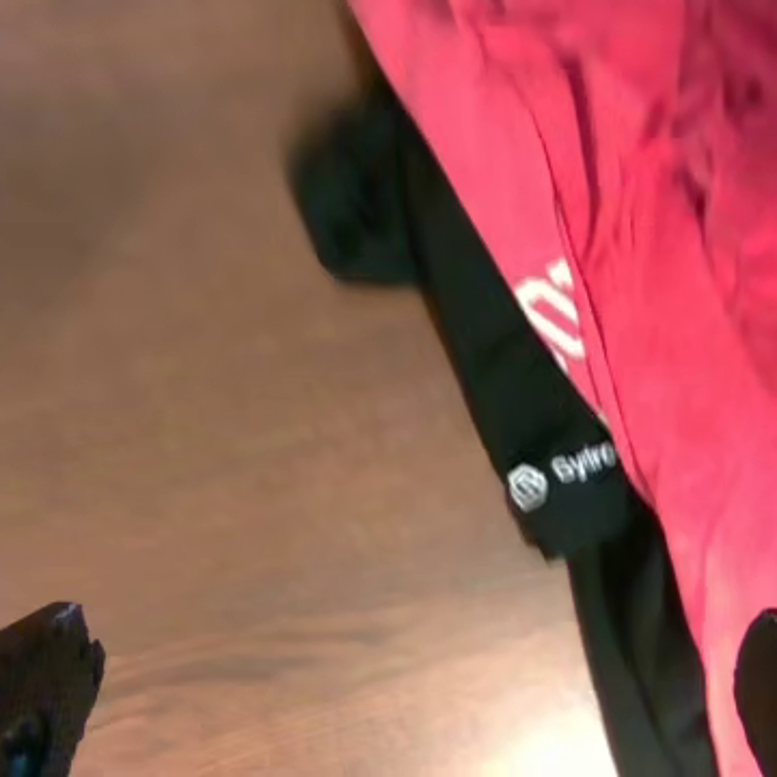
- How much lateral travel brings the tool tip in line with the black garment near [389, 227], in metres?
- 0.013 m to the left to line up with the black garment near [389, 227].
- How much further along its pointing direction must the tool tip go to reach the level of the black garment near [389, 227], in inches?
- 9.8 in ahead.
